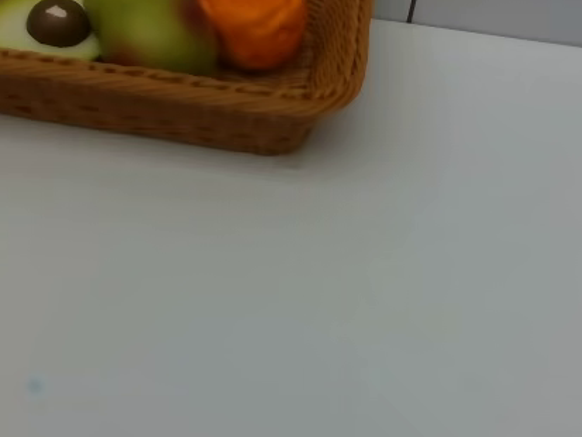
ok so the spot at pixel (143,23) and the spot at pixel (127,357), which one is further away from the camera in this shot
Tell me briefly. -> The spot at pixel (143,23), I'd say.
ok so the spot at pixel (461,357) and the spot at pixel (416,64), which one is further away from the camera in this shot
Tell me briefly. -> The spot at pixel (416,64), I'd say.
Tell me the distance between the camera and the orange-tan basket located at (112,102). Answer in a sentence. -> The orange-tan basket located at (112,102) sits about 516mm away.
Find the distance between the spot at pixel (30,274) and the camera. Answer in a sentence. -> I'd estimate 468mm.
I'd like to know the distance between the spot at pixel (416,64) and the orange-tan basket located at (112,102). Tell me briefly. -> Around 244mm, point to point.
